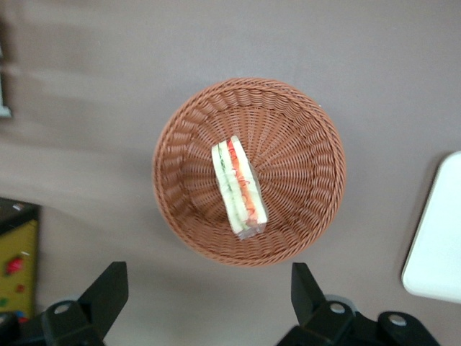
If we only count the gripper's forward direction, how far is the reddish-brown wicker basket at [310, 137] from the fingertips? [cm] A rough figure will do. 29 centimetres forward.
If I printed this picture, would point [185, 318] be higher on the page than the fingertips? No.
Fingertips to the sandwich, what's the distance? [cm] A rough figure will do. Roughly 23 centimetres.
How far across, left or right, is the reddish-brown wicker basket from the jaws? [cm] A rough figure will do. Around 14 centimetres right.
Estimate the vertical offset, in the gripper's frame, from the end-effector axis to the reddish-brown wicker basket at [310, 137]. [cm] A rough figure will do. It's 7 centimetres up.
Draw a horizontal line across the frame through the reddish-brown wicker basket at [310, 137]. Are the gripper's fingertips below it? Yes.
